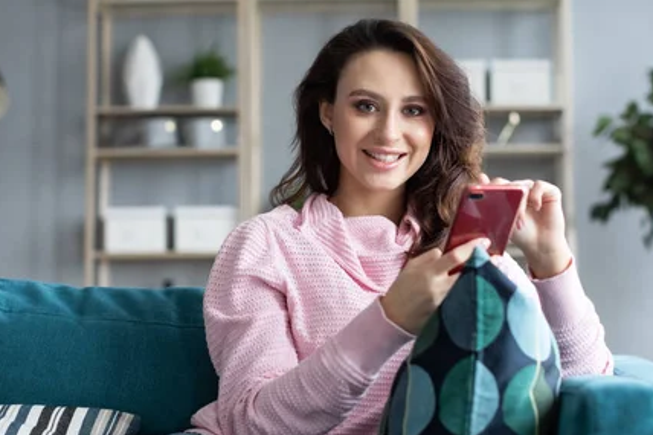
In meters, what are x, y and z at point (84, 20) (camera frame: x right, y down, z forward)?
(-1.04, -0.84, 4.64)

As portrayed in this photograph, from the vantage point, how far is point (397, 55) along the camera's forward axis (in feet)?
5.90

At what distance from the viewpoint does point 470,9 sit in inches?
176

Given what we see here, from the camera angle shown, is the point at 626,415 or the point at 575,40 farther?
the point at 575,40

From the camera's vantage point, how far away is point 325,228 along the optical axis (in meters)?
1.77

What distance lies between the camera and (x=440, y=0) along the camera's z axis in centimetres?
432

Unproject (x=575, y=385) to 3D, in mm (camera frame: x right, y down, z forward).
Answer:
(297, 200, 1278)

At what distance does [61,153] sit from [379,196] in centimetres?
304

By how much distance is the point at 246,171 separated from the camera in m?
4.33

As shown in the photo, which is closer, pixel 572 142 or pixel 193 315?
pixel 193 315

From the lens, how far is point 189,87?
4558 millimetres

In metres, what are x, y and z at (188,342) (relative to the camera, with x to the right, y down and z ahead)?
(-0.23, 0.21, 1.83)

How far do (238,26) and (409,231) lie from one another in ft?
8.95

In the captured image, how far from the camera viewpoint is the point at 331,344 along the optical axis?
143cm

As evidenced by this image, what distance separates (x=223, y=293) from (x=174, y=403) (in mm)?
248

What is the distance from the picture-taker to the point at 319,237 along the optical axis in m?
1.76

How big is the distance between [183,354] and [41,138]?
9.90ft

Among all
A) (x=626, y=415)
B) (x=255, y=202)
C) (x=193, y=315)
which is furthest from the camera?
(x=255, y=202)

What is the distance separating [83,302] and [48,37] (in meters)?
3.01

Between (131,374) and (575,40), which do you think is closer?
(131,374)

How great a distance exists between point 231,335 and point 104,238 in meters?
2.83

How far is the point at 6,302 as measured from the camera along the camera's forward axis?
6.06ft

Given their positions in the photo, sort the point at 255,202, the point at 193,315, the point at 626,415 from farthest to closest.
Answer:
the point at 255,202
the point at 193,315
the point at 626,415
